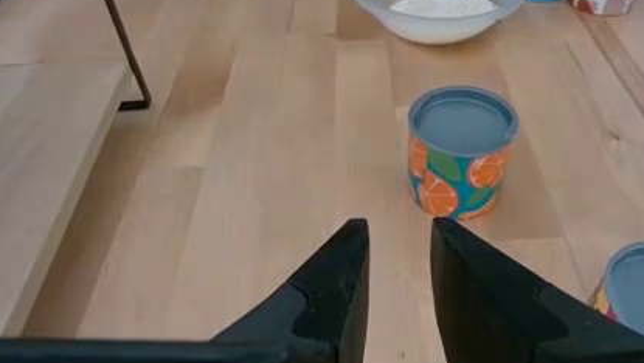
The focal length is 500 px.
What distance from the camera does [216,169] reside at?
36.1 centimetres

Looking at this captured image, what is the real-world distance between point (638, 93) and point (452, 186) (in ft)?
0.694

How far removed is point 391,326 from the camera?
27.1 cm

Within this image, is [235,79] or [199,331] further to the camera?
[235,79]

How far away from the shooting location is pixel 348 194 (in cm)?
33.6

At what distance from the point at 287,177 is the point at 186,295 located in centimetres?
10.3

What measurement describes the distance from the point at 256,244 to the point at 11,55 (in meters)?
0.350

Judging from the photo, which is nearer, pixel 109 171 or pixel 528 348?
pixel 528 348

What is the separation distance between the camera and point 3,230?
0.280m

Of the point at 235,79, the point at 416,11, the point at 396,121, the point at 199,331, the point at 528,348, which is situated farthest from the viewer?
the point at 416,11

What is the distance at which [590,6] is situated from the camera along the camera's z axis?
462 mm

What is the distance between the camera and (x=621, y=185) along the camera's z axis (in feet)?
1.056

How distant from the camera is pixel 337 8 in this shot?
19.90 inches

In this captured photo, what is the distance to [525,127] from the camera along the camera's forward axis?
366 mm

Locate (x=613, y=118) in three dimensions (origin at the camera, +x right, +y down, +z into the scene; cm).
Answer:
(22.1, -4.8, 36.5)

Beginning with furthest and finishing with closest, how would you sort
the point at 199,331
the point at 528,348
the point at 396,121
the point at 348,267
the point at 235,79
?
the point at 235,79
the point at 396,121
the point at 199,331
the point at 348,267
the point at 528,348

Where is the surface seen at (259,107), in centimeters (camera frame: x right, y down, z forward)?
(-4.9, -6.0, 40.6)

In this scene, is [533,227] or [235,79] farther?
[235,79]

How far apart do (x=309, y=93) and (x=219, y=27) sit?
0.490 ft

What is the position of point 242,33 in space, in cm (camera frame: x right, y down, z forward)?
(-7.6, -14.4, 48.5)

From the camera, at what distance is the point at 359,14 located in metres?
0.493

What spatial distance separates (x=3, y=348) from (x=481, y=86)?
407 mm

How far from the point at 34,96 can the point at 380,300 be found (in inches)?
10.95
